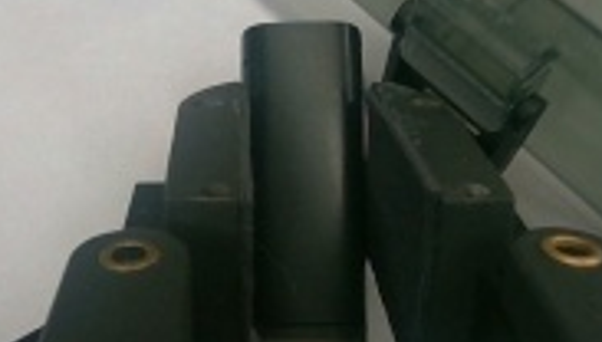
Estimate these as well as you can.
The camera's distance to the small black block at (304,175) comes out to 9.3 centimeters.
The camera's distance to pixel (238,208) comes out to 7.6 centimeters.
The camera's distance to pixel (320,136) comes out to 9.5 centimeters.
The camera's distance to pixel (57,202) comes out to 13.2 centimeters.
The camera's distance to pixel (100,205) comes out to 13.2 centimeters.
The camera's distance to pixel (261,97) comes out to 9.8 centimeters.
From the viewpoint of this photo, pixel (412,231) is 7.9 centimeters away.
